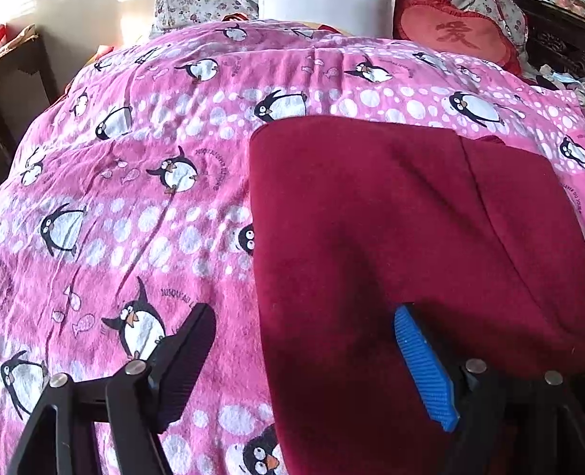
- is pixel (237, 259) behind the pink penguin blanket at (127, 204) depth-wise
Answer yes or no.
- no
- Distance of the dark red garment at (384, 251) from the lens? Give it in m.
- 0.118 m from the camera.
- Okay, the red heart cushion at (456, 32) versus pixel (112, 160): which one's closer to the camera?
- pixel (112, 160)
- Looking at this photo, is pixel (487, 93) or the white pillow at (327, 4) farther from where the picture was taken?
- The white pillow at (327, 4) is more distant.
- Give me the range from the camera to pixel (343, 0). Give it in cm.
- Roughly 58.4 cm.
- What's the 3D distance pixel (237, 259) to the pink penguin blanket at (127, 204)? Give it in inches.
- The distance is about 4.5 in.
